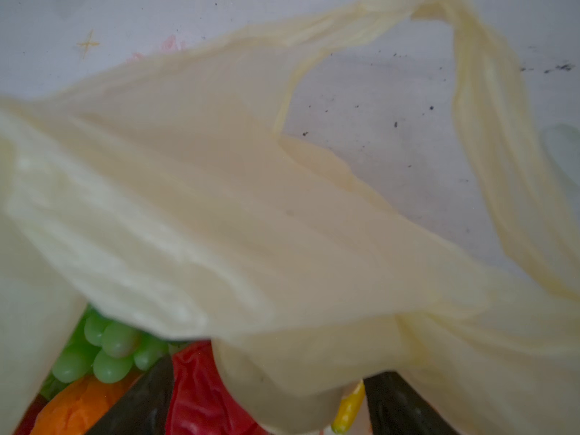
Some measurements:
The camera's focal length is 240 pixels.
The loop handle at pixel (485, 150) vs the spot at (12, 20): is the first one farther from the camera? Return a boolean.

false

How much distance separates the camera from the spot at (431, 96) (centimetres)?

The spot at (431, 96) sits about 16.7 cm away.

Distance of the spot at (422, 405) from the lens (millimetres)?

Close to 69 mm.

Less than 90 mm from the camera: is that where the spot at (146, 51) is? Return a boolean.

false

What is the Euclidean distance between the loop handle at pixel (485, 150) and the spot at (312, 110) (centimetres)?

I get 10.7 cm.

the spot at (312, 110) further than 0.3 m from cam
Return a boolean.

false

